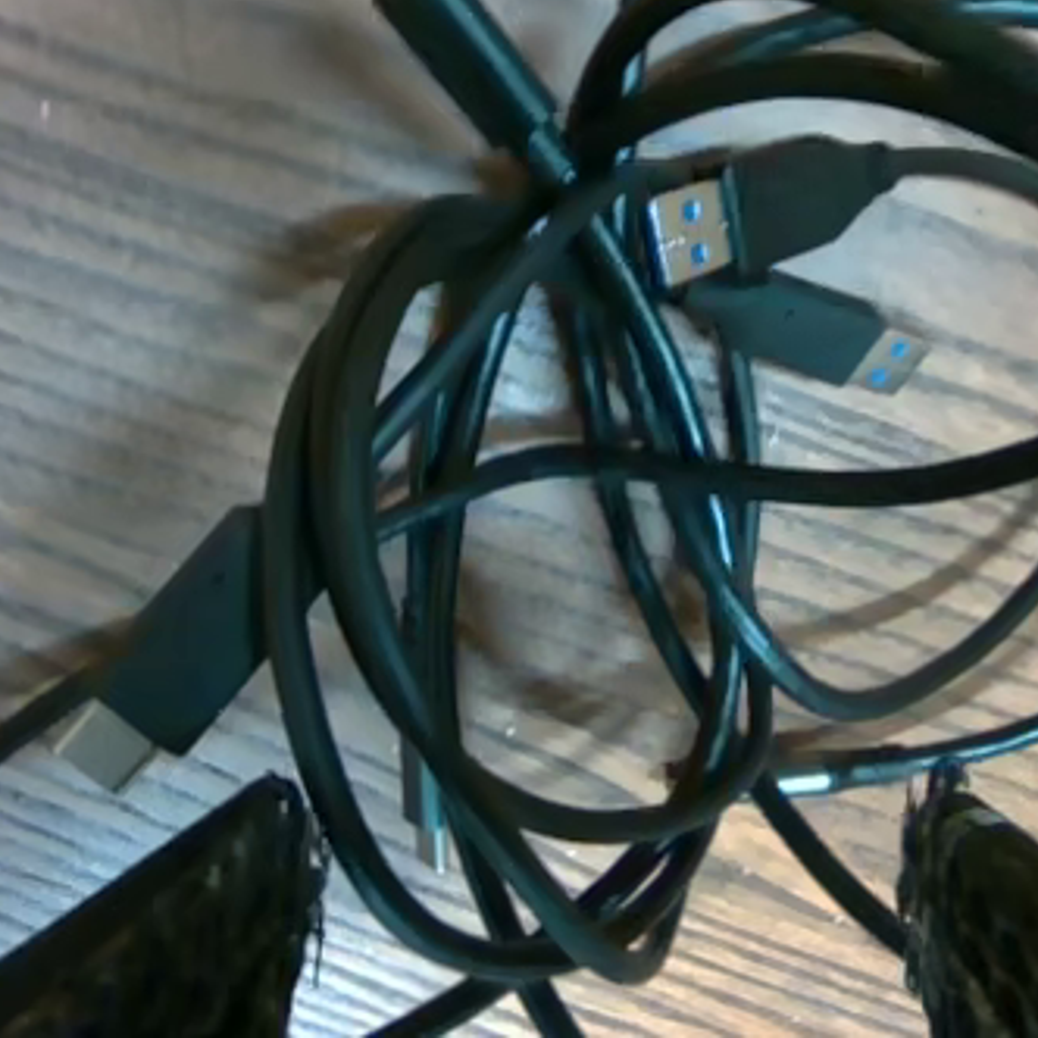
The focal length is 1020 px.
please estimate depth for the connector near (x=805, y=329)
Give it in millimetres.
169 millimetres
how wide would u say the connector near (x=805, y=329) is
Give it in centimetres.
1.4 centimetres
